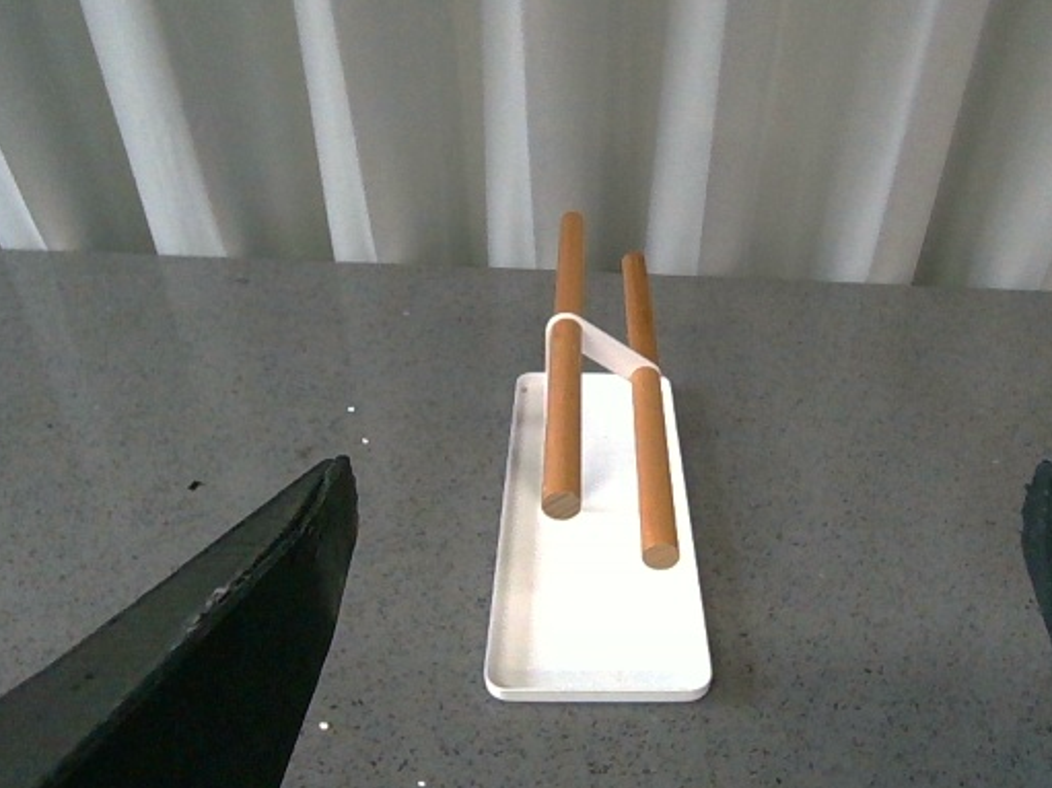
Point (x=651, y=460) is 11 centimetres above the table.
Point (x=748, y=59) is 20 centimetres above the table.
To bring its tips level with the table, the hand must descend 27 centimetres.
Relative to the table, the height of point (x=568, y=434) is 13 centimetres.
